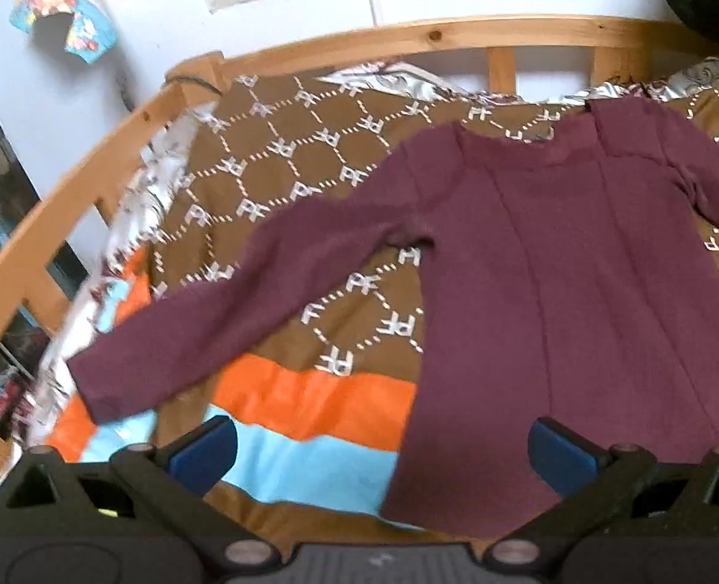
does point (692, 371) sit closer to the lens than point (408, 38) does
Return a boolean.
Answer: True
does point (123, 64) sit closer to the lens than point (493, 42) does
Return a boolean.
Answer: False
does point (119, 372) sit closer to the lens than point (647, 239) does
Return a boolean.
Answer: True
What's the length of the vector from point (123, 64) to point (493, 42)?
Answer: 72.1 cm
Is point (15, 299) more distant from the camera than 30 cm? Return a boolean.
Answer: True
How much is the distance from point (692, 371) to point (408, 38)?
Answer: 63.9 cm
